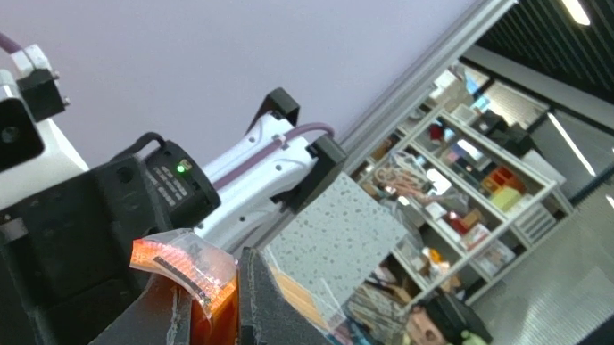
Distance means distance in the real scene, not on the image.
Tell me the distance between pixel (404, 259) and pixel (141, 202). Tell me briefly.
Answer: Between pixel (404, 259) and pixel (141, 202), the distance is 4.72 m.
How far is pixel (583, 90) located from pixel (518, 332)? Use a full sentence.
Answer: The direct distance between pixel (583, 90) and pixel (518, 332) works out to 2.00 m.
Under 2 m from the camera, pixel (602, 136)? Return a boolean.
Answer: false
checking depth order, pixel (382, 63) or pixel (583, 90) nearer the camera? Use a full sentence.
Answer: Between pixel (382, 63) and pixel (583, 90), the lens is nearest to pixel (382, 63).
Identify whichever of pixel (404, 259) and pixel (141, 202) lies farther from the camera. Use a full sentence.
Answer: Ranking pixel (404, 259) and pixel (141, 202) by depth, the farther comes out as pixel (404, 259).
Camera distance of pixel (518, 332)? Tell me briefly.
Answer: Measured from the camera, pixel (518, 332) is 4.39 m away.
